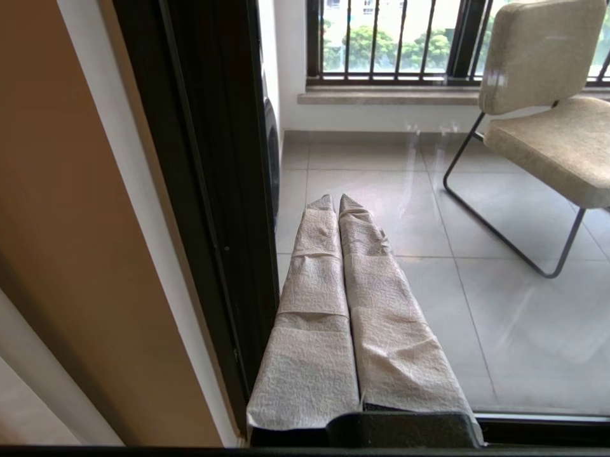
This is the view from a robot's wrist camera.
Query: How far from the camera would you say the surface at x=202, y=372 is, in metres? Return JSON.
Result: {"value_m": 0.660}
Query: Kindly provide the distance between the surface at x=42, y=252 and the surface at x=337, y=103. Give it in metres. Return JSON.
Result: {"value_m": 1.631}
Query: I'm checking: the surface at x=244, y=112 further than 0.2 m from the camera? Return JSON.
Result: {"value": true}
Query: What distance separates the surface at x=42, y=252 from the camera, in metres? Return JSON.
Result: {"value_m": 0.452}
Query: In this picture, how far from the camera is the surface at x=497, y=424, in metres? Return JSON.
Result: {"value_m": 1.034}
Query: How much further from the camera does the surface at x=469, y=365 appear to be than the surface at x=250, y=120, in metres? Return JSON.
Result: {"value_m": 0.678}
Query: Is the surface at x=337, y=103 at less than 0.8 m from the camera? Return JSON.
Result: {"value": false}
Query: Estimate the real-world distance between the surface at x=250, y=120 and the surface at x=497, y=424. Give it in metres. Return JSON.
Result: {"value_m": 0.991}
